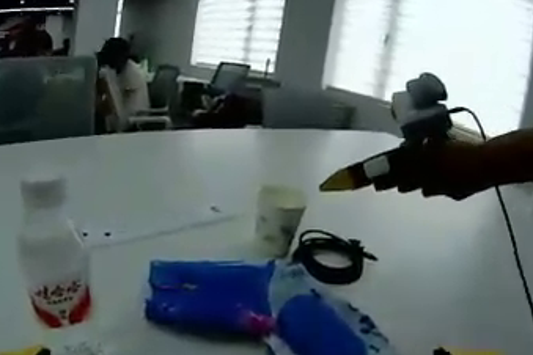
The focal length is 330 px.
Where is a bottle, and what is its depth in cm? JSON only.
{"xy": [54, 255], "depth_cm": 19.8}
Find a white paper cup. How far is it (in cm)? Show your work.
Pixel: (277, 223)
Opposite edges: (256, 219), (298, 223)
Size in the image = √((298 - 256)² + (223 - 219)²) = 42 px
Real size ≈ 6.0 cm
Depth = focal length × real size / size in the image = 330 × 6.0 / 42 = 47.1 cm
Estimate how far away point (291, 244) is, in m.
0.49
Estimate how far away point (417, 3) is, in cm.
197.7
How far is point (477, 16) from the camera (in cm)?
165.3
